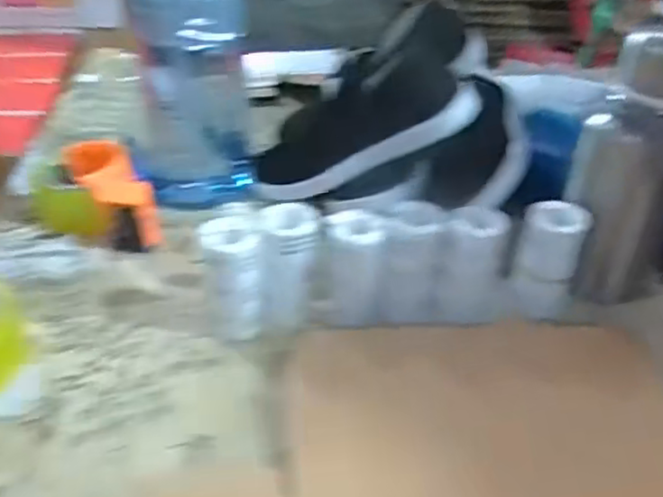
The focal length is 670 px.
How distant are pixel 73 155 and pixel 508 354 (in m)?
0.49

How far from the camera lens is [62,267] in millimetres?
651

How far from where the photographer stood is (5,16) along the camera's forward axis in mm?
1473

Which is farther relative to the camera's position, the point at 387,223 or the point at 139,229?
the point at 139,229

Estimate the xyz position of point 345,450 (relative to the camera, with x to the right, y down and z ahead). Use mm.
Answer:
(10, 153, 505)

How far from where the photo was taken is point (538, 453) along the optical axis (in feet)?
1.70

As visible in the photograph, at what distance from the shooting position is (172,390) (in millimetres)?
516

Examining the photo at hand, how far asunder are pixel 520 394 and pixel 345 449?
5.82 inches

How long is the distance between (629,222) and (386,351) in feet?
0.80

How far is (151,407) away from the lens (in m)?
0.51

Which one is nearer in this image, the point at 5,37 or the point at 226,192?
the point at 226,192

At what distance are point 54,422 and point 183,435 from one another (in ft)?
0.30

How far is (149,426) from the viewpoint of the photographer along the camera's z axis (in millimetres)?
490

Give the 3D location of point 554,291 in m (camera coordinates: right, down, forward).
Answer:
(0.199, 0.039, 0.590)

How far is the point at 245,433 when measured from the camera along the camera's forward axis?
1.599ft

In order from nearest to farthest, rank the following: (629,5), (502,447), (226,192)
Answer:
(502,447), (226,192), (629,5)

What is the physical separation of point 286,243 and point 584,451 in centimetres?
28.1

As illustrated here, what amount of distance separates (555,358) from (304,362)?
202 mm

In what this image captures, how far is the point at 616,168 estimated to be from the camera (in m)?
0.56

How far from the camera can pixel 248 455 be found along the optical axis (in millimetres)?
477

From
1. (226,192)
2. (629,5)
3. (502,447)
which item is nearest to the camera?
(502,447)

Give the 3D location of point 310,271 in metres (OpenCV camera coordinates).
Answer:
(-0.017, 0.019, 0.558)

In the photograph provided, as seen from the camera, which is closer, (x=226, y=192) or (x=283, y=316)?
(x=283, y=316)
